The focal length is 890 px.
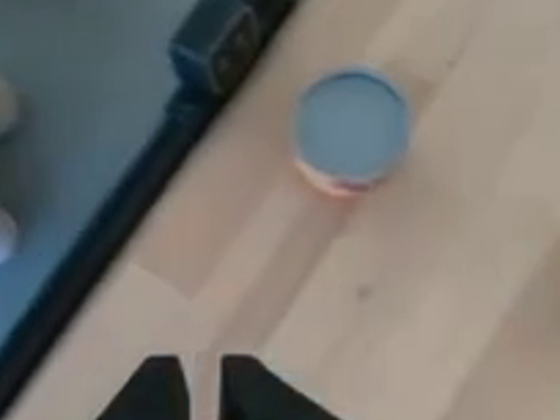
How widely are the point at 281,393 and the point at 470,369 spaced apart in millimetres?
411

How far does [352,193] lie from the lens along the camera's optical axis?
51.8 centimetres

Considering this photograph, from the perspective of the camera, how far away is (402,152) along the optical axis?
0.50 metres

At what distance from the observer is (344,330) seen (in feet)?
1.62

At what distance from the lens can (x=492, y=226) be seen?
510mm

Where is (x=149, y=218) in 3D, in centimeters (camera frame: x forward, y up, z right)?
(51.9, -0.5, -7.8)

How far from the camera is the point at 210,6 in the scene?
0.49 meters

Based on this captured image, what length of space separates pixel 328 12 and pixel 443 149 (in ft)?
0.36

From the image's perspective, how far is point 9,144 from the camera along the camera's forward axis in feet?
4.66

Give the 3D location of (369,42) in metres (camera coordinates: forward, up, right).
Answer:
(0.548, 0.099, 0.049)

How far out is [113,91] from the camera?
1439mm

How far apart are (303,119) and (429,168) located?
0.08 metres

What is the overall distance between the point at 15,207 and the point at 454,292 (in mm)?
1026

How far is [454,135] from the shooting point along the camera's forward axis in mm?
528

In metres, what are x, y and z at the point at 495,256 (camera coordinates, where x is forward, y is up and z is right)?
(0.505, -0.025, 0.111)

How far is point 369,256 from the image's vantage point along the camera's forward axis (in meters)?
0.51
